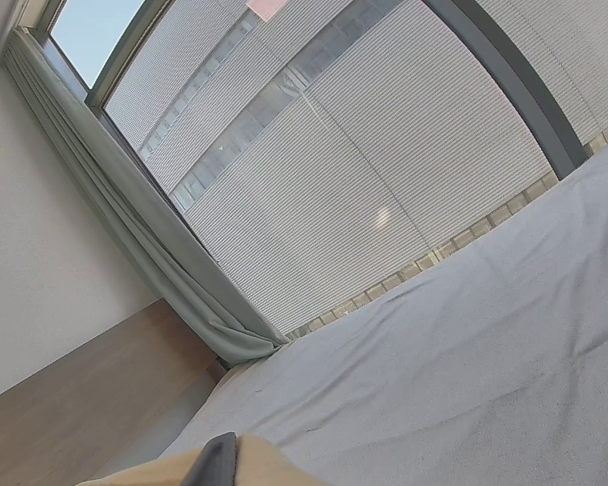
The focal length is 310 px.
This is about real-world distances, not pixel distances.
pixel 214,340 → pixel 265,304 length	28 cm
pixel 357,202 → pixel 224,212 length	58 cm
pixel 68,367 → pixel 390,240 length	127 cm
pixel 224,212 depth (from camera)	136 cm
